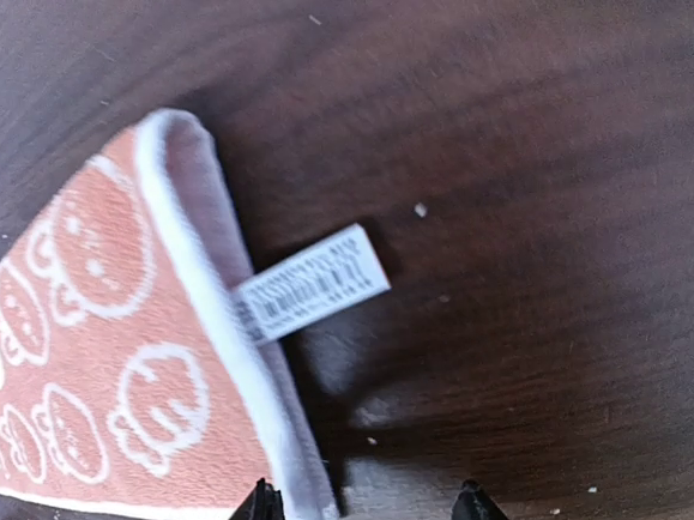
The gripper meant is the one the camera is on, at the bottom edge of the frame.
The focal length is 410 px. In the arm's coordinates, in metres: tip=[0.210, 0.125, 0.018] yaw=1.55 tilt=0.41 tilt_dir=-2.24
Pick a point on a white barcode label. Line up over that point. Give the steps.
White barcode label: at (336, 274)
Going straight down, the gripper lands at: (379, 477)
Offset right in the image ≈ -0.009 m
Offset up in the image ≈ 0.056 m
Image right, in the arm's axes = (cos(yaw), sin(yaw)) = (cos(1.55), sin(1.55)) = (0.021, 1.000)
Image up, in the arm's axes = (-sin(yaw), cos(yaw)) = (-1.000, 0.021)
Move = offset right × image right + offset up × image up = -0.009 × (0.021, 1.000) + 0.056 × (-1.000, 0.021) = (-0.056, -0.008) m
Target = tip + move = (0.210, 0.125) + (-0.056, -0.008) = (0.154, 0.117) m
Distance to move = √((-0.056)² + (-0.008)²) = 0.057 m
Lined up already (within 0.02 m)? 0.057 ≥ 0.02, so no
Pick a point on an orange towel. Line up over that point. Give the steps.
Orange towel: at (126, 398)
Going straight down, the gripper lands at: (379, 477)
Offset right in the image ≈ -0.084 m
Offset up in the image ≈ 0.013 m
Image right, in the arm's axes = (cos(yaw), sin(yaw)) = (cos(1.55), sin(1.55)) = (0.021, 1.000)
Image up, in the arm's axes = (-sin(yaw), cos(yaw)) = (-1.000, 0.021)
Move = offset right × image right + offset up × image up = -0.084 × (0.021, 1.000) + 0.013 × (-1.000, 0.021) = (-0.015, -0.084) m
Target = tip + move = (0.210, 0.125) + (-0.015, -0.084) = (0.195, 0.041) m
Distance to move = √((-0.015)² + (-0.084)²) = 0.085 m
Lined up already (within 0.02 m)? 0.085 ≥ 0.02, so no
